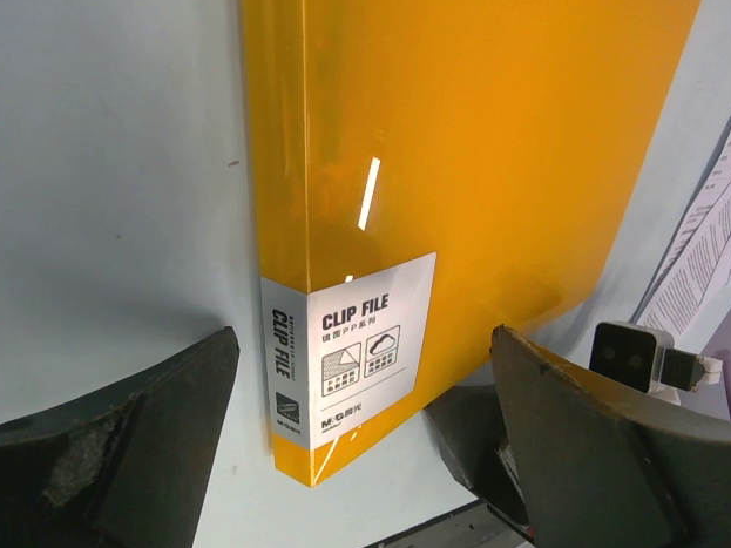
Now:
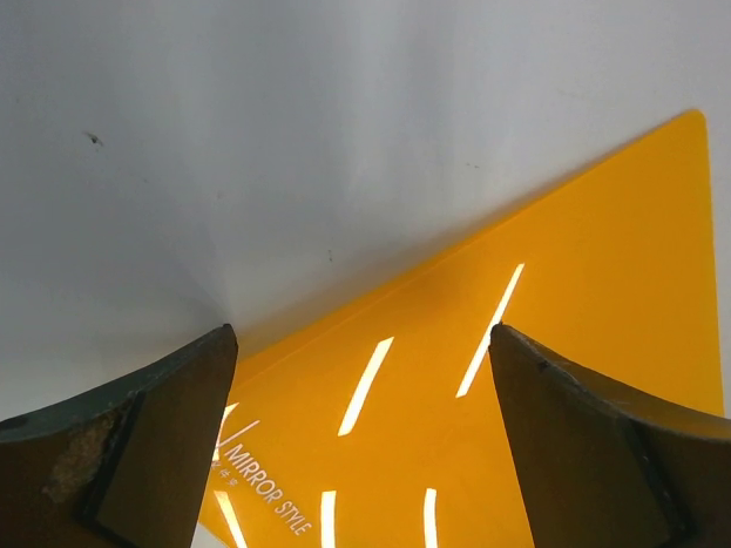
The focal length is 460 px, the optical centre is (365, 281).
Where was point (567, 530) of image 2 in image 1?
on the gripper
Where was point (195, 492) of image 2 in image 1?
on the gripper
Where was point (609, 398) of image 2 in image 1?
on the gripper
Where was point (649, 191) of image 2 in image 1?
out of view
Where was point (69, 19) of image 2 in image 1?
out of view
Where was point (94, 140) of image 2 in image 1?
out of view
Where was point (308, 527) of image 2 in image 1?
out of view
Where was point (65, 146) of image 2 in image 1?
out of view
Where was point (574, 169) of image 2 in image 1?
out of view
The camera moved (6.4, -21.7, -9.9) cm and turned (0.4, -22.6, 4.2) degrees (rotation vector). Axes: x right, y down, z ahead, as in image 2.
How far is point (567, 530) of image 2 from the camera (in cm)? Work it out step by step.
Match in image 1: it moves with the camera, so can't triangulate
Estimated depth ≈ 9.4 cm
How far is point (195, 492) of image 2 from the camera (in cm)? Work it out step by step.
Match in image 1: it moves with the camera, so can't triangulate
Estimated depth ≈ 11.5 cm
